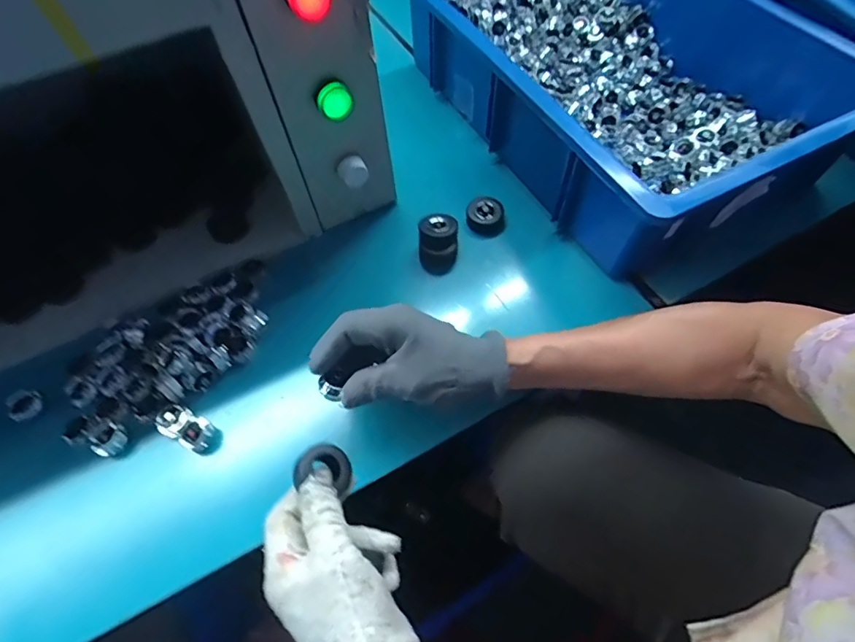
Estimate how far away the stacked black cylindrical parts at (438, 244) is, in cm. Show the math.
Edge pixels: (437, 213), (437, 275)
True size ≈ 6.2 cm
Size in pixels = 275 - 213 = 62 px
Focal length ≈ 480 px
Depth = focal length * true size / size in pixels = 480 * 6.2 / 62 = 48.0 cm
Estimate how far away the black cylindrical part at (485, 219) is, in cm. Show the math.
Edge pixels: (486, 196), (486, 237)
True size ≈ 4.3 cm
Size in pixels = 237 - 196 = 41 px
Depth = focal length * true size / size in pixels = 480 * 4.3 / 41 = 50.3 cm
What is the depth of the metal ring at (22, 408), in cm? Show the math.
Edge pixels: (5, 404), (43, 404)
True size ≈ 3.3 cm
Size in pixels = 43 - 5 = 38 px
Depth = focal length * true size / size in pixels = 480 * 3.3 / 38 = 41.7 cm
